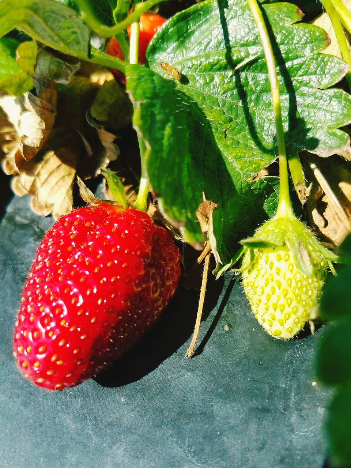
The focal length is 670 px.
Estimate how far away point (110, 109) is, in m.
0.184
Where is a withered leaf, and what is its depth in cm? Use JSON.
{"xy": [51, 174], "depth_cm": 19.6}
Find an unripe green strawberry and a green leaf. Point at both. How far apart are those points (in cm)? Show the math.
Unripe green strawberry: pixel (284, 275), depth: about 15.2 cm
Green leaf: pixel (192, 163), depth: about 15.2 cm
Offset across the image: about 3.3 cm
Depth offset = 15.2 - 15.2 = 0.0 cm
Total distance = sqrt(offset across the image^2 + depth offset^2) = sqrt(3.3^2 + 0.0^2) = 3.3 cm
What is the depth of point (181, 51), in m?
0.169
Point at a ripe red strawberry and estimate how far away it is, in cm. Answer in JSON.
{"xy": [92, 293], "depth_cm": 15.0}
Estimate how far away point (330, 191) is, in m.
0.168
